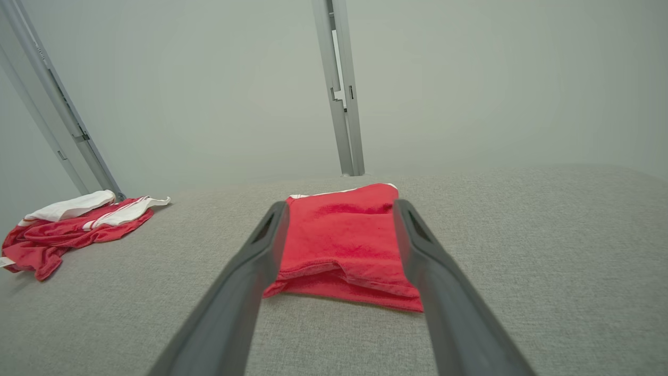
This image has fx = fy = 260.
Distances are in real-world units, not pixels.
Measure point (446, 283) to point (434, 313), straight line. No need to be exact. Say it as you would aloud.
Nine millimetres.
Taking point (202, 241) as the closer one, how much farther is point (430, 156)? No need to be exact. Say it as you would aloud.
Three hundred seventy-six millimetres.
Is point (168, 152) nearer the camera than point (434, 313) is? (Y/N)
N.
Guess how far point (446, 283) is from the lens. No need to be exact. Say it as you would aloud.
Seventy-two millimetres.
